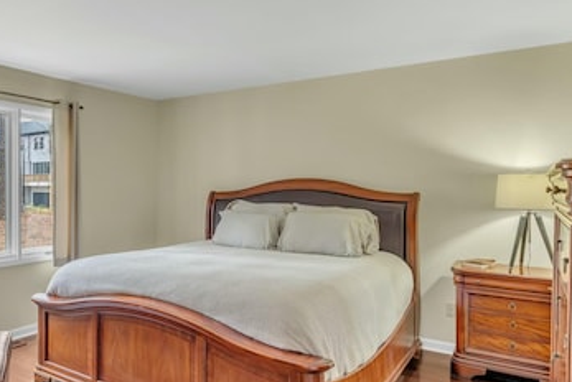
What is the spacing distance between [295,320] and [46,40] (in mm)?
2512

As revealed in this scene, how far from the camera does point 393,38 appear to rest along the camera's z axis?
3.47 m

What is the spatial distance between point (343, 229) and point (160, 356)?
1.71m

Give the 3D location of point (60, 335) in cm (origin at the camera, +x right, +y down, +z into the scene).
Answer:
(-144, 92, 278)

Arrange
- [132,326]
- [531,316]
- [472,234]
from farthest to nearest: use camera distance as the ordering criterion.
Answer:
[472,234] → [531,316] → [132,326]

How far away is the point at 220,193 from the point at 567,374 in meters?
3.81

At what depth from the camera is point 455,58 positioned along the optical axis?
401 centimetres

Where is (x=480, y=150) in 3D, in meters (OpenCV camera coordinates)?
(1.38, -0.29, 3.92)

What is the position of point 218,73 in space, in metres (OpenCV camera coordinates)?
(-0.62, -1.04, 4.21)

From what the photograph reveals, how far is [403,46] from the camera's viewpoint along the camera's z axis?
12.0 ft

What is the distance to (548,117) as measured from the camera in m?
3.77

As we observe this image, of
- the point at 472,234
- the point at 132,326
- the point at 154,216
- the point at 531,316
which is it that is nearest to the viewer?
the point at 132,326

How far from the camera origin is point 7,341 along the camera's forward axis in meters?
2.39

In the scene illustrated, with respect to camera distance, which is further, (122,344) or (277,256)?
(277,256)

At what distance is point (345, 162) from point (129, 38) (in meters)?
2.12

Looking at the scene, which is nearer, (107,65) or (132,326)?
(132,326)

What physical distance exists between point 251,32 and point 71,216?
225 cm

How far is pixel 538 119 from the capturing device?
379 cm

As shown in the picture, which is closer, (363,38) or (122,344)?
(122,344)

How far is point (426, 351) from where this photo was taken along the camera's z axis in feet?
13.1

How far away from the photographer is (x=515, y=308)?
133 inches

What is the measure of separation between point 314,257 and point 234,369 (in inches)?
52.1

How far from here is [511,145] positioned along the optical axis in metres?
3.84
